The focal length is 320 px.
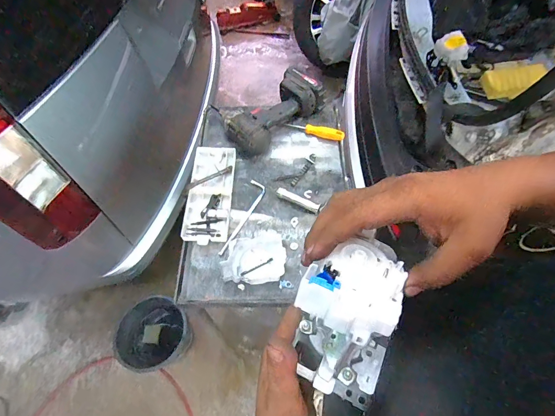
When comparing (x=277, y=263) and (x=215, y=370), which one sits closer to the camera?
(x=277, y=263)

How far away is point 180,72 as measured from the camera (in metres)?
1.344

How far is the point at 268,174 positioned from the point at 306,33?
4.979ft

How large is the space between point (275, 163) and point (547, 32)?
1.543 metres

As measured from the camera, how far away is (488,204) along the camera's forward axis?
0.246 m

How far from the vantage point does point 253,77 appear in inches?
83.81

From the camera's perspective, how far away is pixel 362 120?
1327 millimetres

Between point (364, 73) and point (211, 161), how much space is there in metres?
0.890

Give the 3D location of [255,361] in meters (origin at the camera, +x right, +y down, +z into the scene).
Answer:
(-0.089, 0.629, 1.314)

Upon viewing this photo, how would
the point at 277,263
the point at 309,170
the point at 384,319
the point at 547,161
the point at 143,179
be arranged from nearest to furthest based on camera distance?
the point at 384,319, the point at 547,161, the point at 277,263, the point at 309,170, the point at 143,179

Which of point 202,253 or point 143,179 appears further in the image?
point 143,179

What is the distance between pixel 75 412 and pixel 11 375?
35.1 centimetres

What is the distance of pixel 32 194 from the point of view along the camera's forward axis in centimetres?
74.8

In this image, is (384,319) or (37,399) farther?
(37,399)

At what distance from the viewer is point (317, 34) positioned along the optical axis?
1.780 metres

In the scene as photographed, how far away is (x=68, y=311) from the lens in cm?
142.9

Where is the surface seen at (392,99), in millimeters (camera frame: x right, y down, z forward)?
(479, -451, 1324)

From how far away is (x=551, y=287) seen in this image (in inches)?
12.86

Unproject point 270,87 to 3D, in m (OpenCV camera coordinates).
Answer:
(-0.044, -0.823, 2.171)

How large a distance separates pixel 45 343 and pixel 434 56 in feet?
6.157

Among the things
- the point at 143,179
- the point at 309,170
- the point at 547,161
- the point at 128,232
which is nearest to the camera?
the point at 547,161

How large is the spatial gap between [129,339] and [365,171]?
112.3cm

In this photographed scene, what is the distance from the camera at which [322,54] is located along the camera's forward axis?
1894 millimetres
